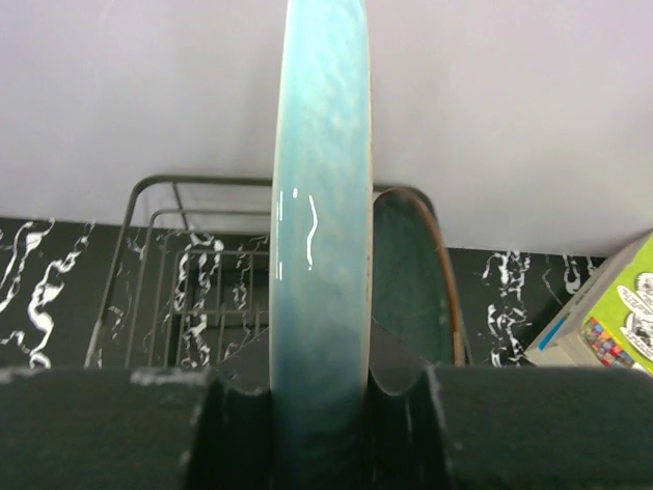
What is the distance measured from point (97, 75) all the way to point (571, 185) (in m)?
0.394

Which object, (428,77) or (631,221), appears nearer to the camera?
(428,77)

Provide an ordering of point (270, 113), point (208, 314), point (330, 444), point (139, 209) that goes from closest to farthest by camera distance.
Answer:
point (330, 444) < point (208, 314) < point (270, 113) < point (139, 209)

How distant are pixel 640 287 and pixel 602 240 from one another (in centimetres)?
8.3

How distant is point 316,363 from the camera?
7.1 centimetres

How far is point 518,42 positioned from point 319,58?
221 millimetres

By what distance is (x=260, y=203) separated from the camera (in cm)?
39.4

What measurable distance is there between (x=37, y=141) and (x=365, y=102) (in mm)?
335

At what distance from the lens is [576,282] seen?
1.583 ft

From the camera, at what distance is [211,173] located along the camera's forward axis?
35.0 centimetres

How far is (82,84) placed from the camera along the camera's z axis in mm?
266

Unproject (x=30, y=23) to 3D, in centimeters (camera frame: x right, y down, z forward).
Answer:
(-16.6, -12.5, 22.9)

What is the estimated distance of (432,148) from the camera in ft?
1.067

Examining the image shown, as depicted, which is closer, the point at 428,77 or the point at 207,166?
the point at 428,77

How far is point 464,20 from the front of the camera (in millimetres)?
229

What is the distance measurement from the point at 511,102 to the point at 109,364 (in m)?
0.293

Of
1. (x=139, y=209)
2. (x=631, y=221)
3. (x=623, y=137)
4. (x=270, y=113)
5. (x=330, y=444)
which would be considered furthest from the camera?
(x=631, y=221)

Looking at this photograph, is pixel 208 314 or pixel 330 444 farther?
pixel 208 314

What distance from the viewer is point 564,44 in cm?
24.3

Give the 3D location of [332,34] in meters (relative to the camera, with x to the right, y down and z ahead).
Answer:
(0.001, -0.040, 0.078)

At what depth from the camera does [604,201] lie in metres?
0.398

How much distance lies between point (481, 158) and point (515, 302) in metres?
0.200

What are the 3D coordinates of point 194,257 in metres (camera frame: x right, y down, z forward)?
(-0.135, 0.013, 0.418)
